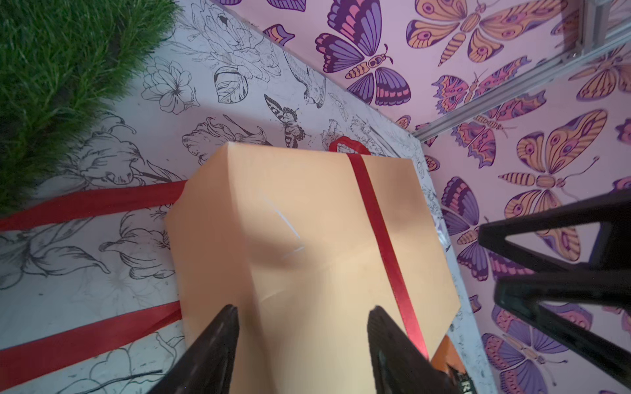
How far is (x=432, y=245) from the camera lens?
22.6 cm

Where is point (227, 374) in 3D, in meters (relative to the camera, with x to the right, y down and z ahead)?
(-0.024, 0.052, 0.068)

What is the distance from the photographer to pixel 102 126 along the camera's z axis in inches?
7.46

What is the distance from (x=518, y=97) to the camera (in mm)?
615

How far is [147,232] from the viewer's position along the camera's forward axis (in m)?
0.187

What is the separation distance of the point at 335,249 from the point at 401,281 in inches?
2.98

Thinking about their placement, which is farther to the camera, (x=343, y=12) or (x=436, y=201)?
(x=436, y=201)

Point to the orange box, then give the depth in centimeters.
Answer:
(446,354), 28.5 centimeters

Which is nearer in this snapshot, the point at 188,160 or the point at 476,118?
the point at 188,160

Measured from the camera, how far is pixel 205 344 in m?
0.067

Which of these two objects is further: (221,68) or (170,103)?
(221,68)

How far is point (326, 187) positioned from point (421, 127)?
0.763 meters

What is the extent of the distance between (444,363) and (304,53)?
0.526 meters

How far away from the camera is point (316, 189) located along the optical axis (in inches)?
5.31

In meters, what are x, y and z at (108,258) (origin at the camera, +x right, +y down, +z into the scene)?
(-0.149, 0.046, 0.167)

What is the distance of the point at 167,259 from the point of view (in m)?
0.191

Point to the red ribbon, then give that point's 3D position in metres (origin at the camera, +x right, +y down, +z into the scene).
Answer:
(85, 204), at (-0.166, 0.008, 0.167)

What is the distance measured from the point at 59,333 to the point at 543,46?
0.917m

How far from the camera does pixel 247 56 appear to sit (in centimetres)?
33.5
